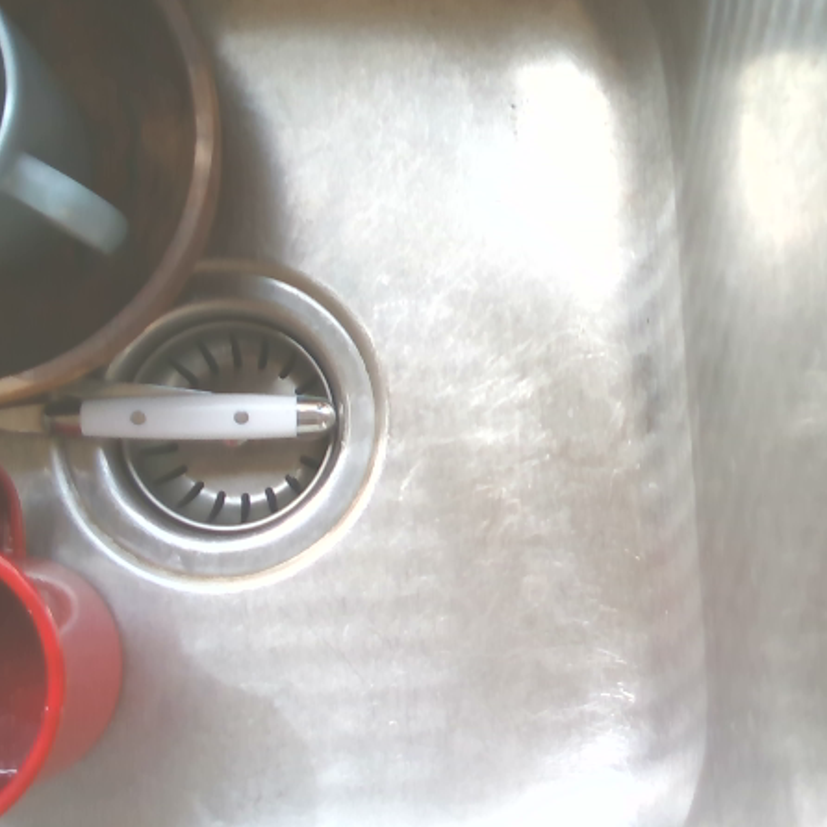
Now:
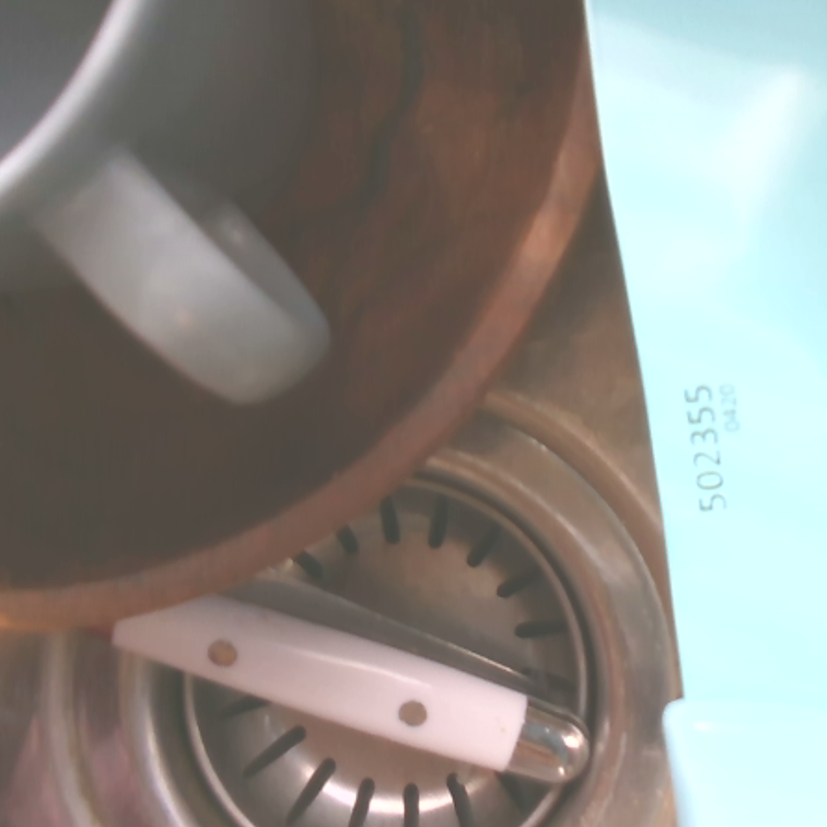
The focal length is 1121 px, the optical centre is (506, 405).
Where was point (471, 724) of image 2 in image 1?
[272, 414]
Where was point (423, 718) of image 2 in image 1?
[246, 418]
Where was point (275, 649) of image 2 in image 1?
[163, 411]
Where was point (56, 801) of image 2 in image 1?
[80, 536]
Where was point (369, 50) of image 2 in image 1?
[110, 117]
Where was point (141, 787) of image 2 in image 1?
[122, 514]
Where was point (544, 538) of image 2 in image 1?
[279, 321]
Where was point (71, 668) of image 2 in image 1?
[65, 468]
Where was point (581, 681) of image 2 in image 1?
[321, 382]
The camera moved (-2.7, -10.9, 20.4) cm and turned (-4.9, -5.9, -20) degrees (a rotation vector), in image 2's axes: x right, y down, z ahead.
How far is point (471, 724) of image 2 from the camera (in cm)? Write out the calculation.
Match in image 1: (272, 414)
Lens distortion: small
Without the rotation = (272, 414) rotated by (4.9, 5.9, 20) degrees = (414, 260)
Parallax in y = 260 − 724 = -464 px
Pixels from centre = 260 − 405 = -145 px
Depth = (focal length × move down − pixels from centre × move ahead) / parallax = (1121 × (-10.9) − (-145) × 20.4) / (-464) = (-12218.9 − (-2958)) / (-464) = -9260.9 / (-464) = 20.0 cm
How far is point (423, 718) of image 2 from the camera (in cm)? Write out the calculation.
Match in image 1: (246, 418)
Lens distortion: small
Without the rotation = (246, 418) rotated by (4.9, 5.9, 20) degrees = (389, 255)
Parallax in y = 255 − 718 = -463 px
Pixels from centre = 255 − 405 = -150 px
Depth = (focal length × move down − pixels from centre × move ahead) / parallax = (1121 × (-10.9) − (-150) × 20.4) / (-463) = (-12218.9 − (-3060)) / (-463) = -9158.9 / (-463) = 19.8 cm
